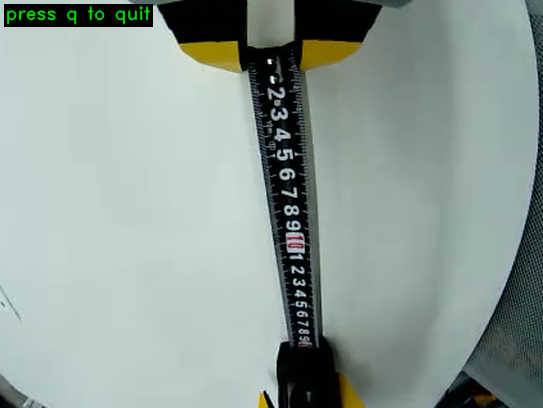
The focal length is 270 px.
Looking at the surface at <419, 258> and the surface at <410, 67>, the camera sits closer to the surface at <410, 67>.
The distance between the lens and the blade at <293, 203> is 141 mm.
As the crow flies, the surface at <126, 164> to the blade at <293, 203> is 101 mm.
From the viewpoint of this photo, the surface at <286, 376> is 170 mm away.
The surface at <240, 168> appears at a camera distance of 145 mm.
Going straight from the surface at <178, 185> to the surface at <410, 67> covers 148 mm.
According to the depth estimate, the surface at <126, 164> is 144 mm from the camera.
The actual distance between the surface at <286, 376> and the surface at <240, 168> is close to 151 mm.
